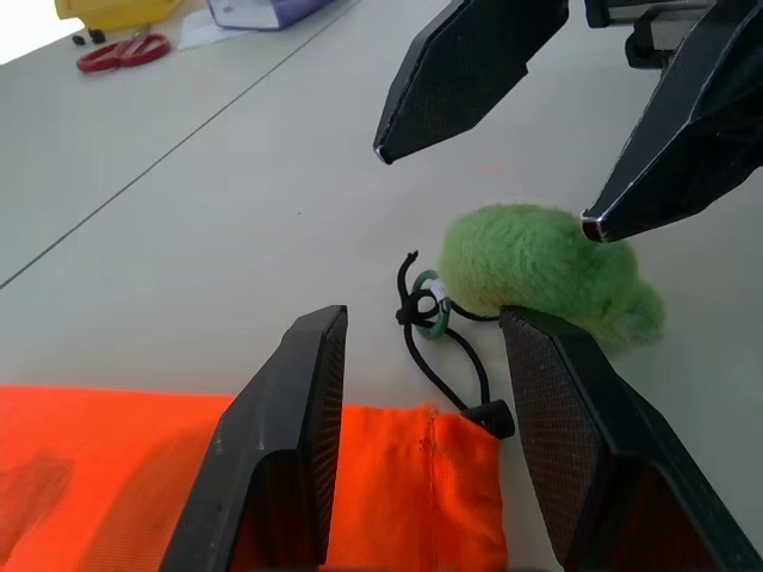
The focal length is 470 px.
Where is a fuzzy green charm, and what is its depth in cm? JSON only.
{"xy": [509, 255], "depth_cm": 10.5}
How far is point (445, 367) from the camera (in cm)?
14.0
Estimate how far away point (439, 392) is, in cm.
13.3
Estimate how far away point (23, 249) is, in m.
0.234
